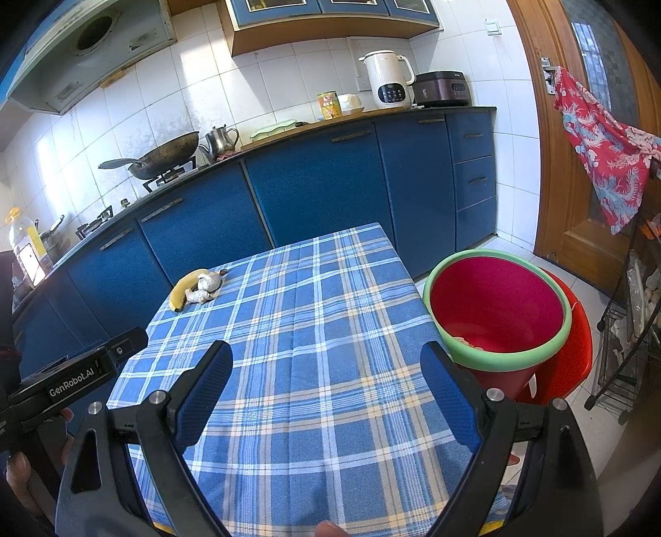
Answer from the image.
**the spot at (345, 482) further than 300 millimetres from cam**
Nope.

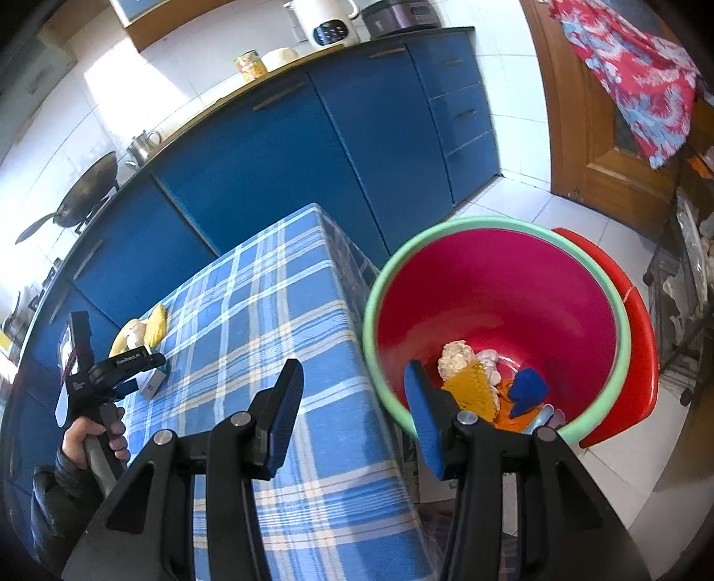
**the spot at (408, 502) further than 70 millimetres from cam**
Yep.

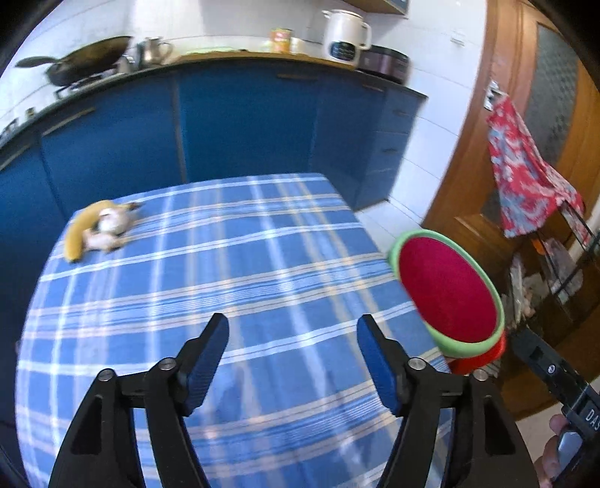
**the spot at (432, 109) further than 750 millimetres from cam**
Yep.

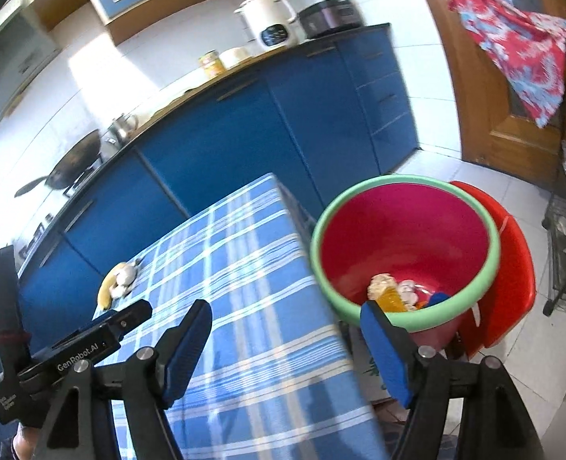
**the spot at (406, 98) further than 750 millimetres from cam**
Yep.

